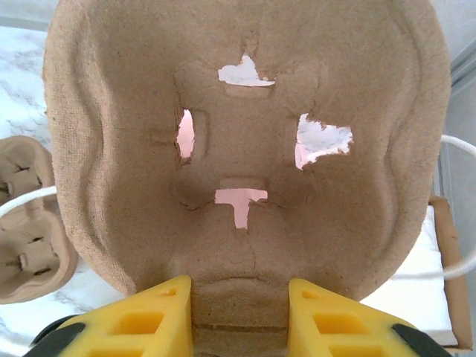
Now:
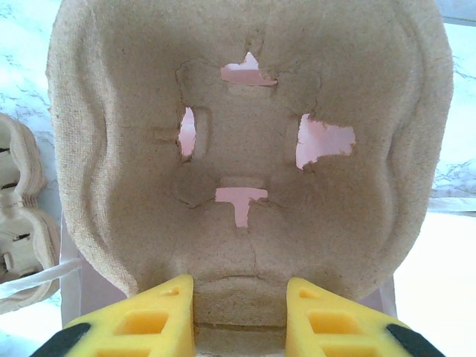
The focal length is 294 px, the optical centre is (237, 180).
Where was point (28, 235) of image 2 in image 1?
[42, 238]
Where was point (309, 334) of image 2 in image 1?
on the gripper
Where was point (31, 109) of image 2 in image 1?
[45, 138]
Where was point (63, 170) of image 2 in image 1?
moved
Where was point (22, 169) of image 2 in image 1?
[44, 179]
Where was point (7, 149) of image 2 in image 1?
[27, 168]
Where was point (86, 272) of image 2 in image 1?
hidden
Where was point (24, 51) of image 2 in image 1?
[42, 94]
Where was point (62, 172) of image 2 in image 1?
moved
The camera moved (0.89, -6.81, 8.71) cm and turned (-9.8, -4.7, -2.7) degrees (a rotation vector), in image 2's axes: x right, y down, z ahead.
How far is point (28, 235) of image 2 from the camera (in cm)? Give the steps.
Match in image 1: (42, 238)
Lens distortion: small
With the camera's turn undone = (42, 238) rotated by (9.8, 4.7, 2.7) degrees = (77, 177)
Shift in y = 177 - 235 = -58 px
Pixels from centre = 177 - 180 = -3 px
Depth = (focal length · move down - pixels from centre · move ahead) / shift = (294 · (-6.81) - (-3) · 8.71) / (-58) = (-2002.14 - (-26.13)) / (-58) = -1976.01 / (-58) = 34.1 cm
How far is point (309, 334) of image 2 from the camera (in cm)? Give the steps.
Match in image 1: it moves with the camera, so can't triangulate
Depth by eye ≈ 6.0 cm
